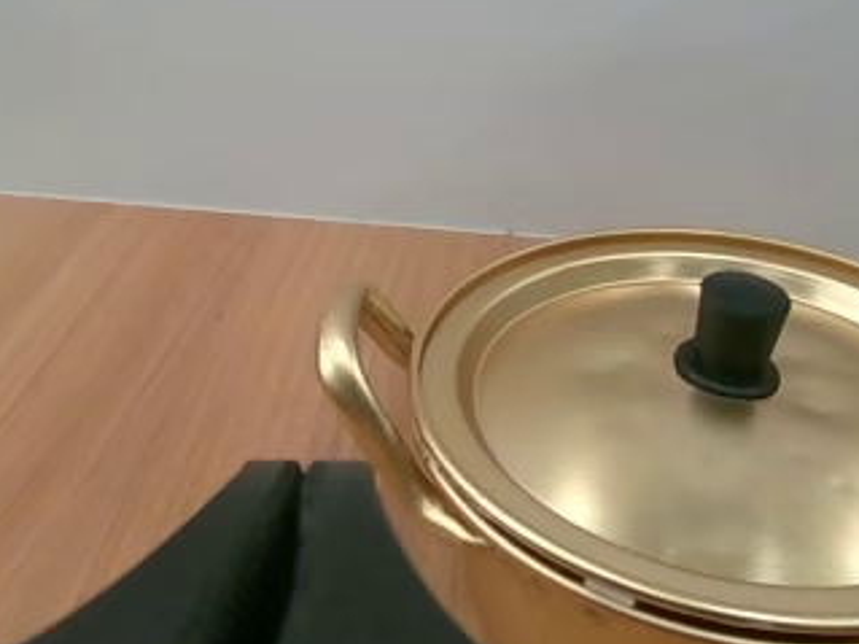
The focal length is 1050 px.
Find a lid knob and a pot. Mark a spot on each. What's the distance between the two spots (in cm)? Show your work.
Lid knob: pixel (728, 359), depth: about 26.0 cm
Pot: pixel (728, 472), depth: about 23.9 cm
Difference in the image plane: about 2.4 cm
Depth difference = 26.0 - 23.9 = 2.1 cm
Distance = sqrt(difference in the image plane^2 + depth difference^2) = sqrt(2.4^2 + 2.1^2) = 3.2 cm
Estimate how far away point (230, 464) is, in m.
0.346
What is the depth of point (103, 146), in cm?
50.5
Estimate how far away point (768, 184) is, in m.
0.473
